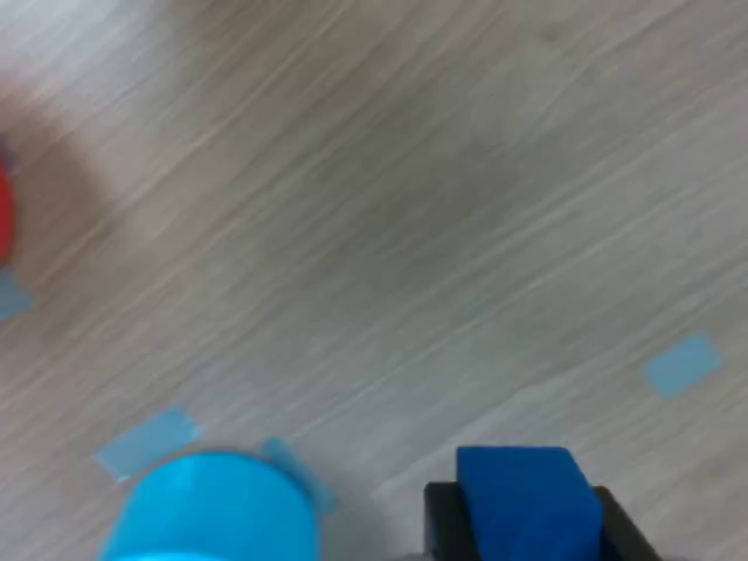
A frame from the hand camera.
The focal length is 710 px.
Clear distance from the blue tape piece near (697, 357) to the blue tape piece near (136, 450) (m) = 0.184
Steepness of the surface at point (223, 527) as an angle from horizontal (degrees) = 79
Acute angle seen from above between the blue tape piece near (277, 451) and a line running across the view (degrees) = 54
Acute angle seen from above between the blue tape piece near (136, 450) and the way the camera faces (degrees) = 60
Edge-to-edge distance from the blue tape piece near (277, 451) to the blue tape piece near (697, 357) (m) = 0.141
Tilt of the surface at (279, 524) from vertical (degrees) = 5
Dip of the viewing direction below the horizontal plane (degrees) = 69
